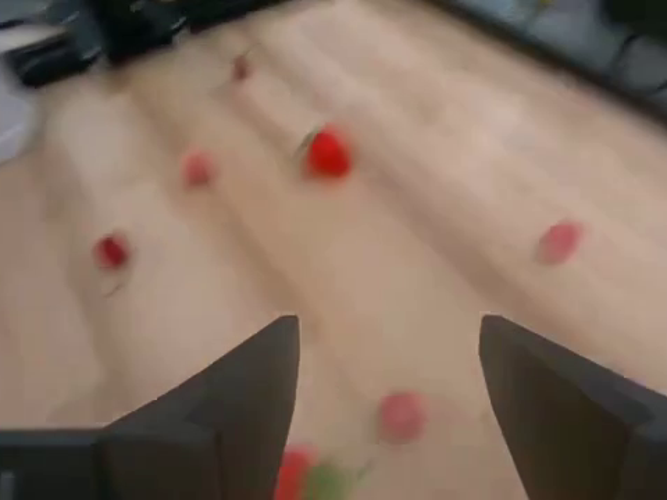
**Estimate the real-world distance between the spot at pixel x=146, y=281 and the spot at pixel x=562, y=102. Use a full sentence.**
The vector from the spot at pixel x=146, y=281 to the spot at pixel x=562, y=102 has a length of 437 mm.

**Looking at this photo, what's the depth of the spot at pixel x=307, y=306? Use a full sentence.**
The spot at pixel x=307, y=306 sits 335 mm from the camera.

**I'd like the distance from the camera to the spot at pixel x=234, y=84. Use a full sentence.**
The spot at pixel x=234, y=84 sits 526 mm from the camera.

**Which one's nearer, the spot at pixel x=562, y=102 or the spot at pixel x=146, y=281? Use a full sentence.**
For the spot at pixel x=562, y=102 versus the spot at pixel x=146, y=281, closer to the camera is the spot at pixel x=146, y=281.

**What is the distance between the spot at pixel x=614, y=365 and the spot at pixel x=482, y=134, measured point to point? Use a full sentence.**
The spot at pixel x=614, y=365 and the spot at pixel x=482, y=134 sit about 246 mm from each other.

**Given the spot at pixel x=482, y=134 and the spot at pixel x=614, y=365, return the one closer to the camera. Use a full sentence.**
Of the spot at pixel x=482, y=134 and the spot at pixel x=614, y=365, the one in front from the camera's view is the spot at pixel x=614, y=365.

**Measure the straight-line distance from the spot at pixel x=234, y=84 to the spot at pixel x=307, y=306. Use a full sentence.**
The distance from the spot at pixel x=234, y=84 to the spot at pixel x=307, y=306 is 316 mm.

**Checking: how far is the spot at pixel x=188, y=317 from my camera right now? Use a full sentence.**
The camera is separated from the spot at pixel x=188, y=317 by 337 mm.

